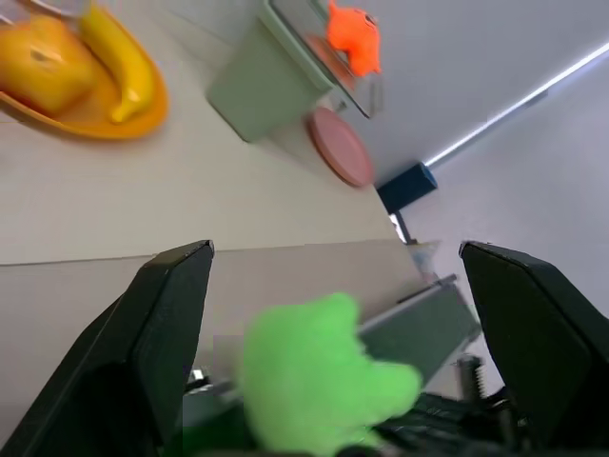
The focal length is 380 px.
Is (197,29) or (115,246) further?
(197,29)

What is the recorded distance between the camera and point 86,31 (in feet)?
1.134

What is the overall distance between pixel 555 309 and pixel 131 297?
0.252ft

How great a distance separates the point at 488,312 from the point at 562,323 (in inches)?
1.04

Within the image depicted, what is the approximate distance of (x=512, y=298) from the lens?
7.9cm

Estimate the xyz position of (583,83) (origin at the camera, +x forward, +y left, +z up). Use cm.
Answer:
(102.7, -77.5, 40.9)

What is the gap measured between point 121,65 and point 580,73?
47.18 inches

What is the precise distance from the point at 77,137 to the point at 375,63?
403mm

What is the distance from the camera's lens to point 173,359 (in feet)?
0.240

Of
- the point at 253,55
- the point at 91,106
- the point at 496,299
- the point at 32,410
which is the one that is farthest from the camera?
the point at 253,55

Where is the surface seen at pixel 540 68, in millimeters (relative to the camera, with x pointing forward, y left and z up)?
(976, -623, 429)

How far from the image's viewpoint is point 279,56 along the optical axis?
0.437 meters

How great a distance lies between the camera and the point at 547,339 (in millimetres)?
68

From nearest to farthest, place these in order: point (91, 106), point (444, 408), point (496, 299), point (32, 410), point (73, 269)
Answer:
1. point (32, 410)
2. point (496, 299)
3. point (444, 408)
4. point (73, 269)
5. point (91, 106)

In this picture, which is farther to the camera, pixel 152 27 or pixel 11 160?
pixel 152 27

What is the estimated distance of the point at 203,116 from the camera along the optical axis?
1.557 feet

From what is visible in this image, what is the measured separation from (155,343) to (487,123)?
50.84 inches

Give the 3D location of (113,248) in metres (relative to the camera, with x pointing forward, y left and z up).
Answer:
(0.294, 0.151, -0.015)

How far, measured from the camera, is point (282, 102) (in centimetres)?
46.7

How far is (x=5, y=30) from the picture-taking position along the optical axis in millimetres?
261

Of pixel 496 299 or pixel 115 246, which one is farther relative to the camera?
pixel 115 246

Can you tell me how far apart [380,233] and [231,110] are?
369 millimetres

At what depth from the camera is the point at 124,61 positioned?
36.0 centimetres
